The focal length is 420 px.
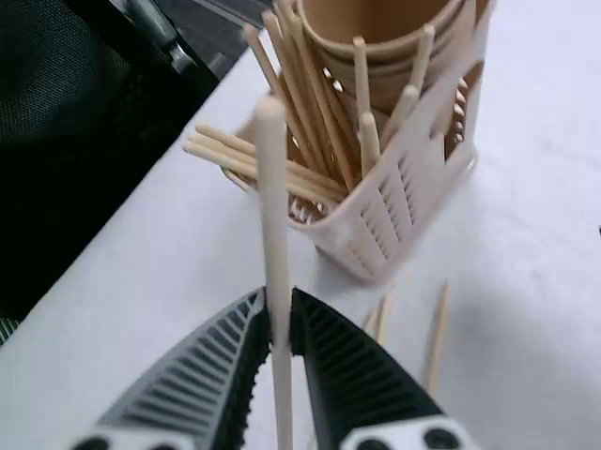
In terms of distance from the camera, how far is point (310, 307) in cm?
12.2

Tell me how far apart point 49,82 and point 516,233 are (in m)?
0.561

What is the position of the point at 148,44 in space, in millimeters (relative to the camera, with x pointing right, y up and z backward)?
(-215, 257, -601)

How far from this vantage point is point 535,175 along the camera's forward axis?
31.6 cm

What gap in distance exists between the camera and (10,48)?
18.84 inches

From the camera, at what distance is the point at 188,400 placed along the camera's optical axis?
0.085 m

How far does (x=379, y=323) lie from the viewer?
1.052ft

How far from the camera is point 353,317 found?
330mm

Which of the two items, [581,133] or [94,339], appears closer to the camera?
[581,133]

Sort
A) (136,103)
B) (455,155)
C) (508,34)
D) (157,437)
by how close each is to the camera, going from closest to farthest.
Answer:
(157,437)
(455,155)
(508,34)
(136,103)

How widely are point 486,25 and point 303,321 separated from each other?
0.179 m

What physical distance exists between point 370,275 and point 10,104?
0.493 m

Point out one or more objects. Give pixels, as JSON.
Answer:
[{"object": "held chopstick", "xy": [271, 205]}]

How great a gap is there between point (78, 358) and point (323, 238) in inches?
12.56

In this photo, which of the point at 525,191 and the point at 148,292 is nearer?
the point at 525,191

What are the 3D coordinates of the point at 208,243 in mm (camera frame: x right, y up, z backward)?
(-87, -16, -395)

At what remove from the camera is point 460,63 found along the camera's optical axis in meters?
0.205

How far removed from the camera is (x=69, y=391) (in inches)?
15.61
